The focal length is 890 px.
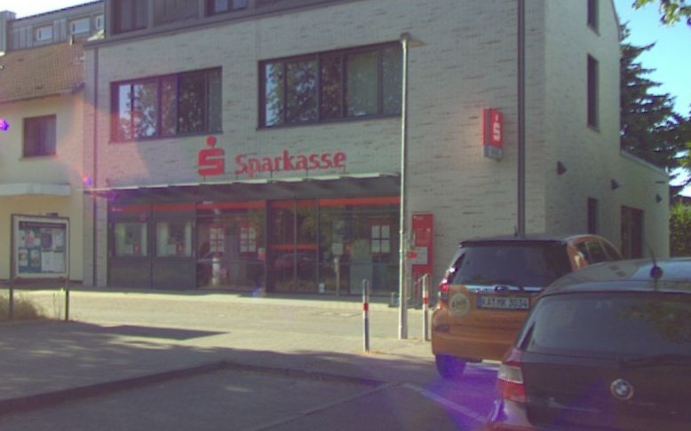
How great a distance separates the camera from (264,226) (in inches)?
933

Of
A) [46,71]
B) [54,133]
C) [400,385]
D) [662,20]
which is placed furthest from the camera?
[46,71]

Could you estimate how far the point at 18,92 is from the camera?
93.7 ft

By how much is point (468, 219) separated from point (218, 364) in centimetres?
1139

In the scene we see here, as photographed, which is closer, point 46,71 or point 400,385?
point 400,385

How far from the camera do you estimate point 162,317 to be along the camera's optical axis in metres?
18.2

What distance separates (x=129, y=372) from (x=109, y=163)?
17109 millimetres

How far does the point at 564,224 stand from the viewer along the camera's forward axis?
21935 millimetres

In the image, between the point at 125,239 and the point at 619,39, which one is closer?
the point at 125,239

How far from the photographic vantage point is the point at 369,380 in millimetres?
9894

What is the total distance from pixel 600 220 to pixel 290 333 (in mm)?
13090

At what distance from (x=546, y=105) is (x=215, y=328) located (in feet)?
30.4

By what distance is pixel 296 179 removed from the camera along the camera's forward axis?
2326cm

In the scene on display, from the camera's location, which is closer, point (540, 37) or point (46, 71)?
point (540, 37)

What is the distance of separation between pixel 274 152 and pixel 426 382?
565 inches

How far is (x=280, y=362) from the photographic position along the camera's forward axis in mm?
11246

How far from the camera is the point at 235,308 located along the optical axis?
20070 millimetres

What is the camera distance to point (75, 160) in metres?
26.7

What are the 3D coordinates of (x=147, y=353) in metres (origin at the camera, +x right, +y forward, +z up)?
(-2.77, 12.15, -1.89)

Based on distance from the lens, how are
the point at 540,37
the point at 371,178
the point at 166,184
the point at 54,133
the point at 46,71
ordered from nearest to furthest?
the point at 540,37, the point at 371,178, the point at 166,184, the point at 54,133, the point at 46,71

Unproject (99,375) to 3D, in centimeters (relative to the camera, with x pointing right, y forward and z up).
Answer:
(-283, 991, -180)

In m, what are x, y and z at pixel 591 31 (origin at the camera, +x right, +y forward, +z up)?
(6.20, 24.87, 4.65)

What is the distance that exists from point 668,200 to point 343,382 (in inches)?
1125
